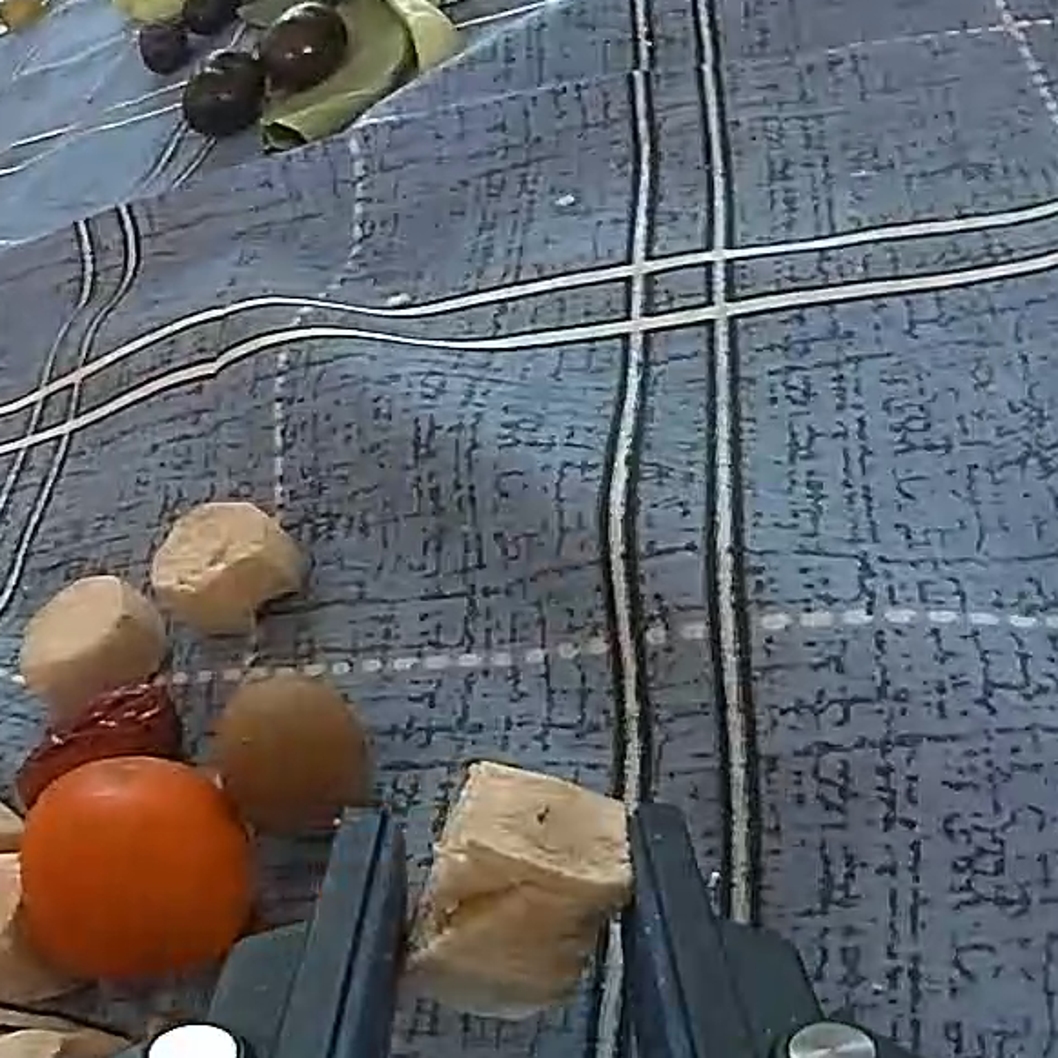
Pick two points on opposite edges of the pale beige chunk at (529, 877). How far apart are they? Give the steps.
Real size ≈ 2.6 cm
Edges: (497, 1016), (554, 776)
Size in the image = √((554 - 497)² + (1016 - 776)²) = 247 px
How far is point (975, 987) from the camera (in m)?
0.114
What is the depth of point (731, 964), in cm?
9.0
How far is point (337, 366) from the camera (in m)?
0.208
